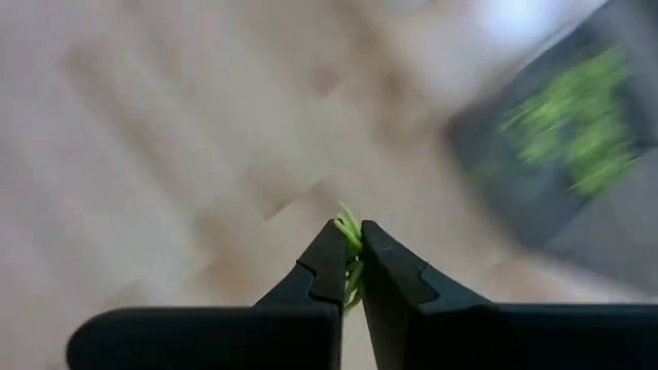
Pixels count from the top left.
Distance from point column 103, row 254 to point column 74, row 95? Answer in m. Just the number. 0.097
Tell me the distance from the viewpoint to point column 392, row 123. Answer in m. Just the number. 0.235
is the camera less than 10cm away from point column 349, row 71 no
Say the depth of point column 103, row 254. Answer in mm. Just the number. 198
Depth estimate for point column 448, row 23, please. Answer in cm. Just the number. 24.7
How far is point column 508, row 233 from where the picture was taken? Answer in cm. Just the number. 24.4
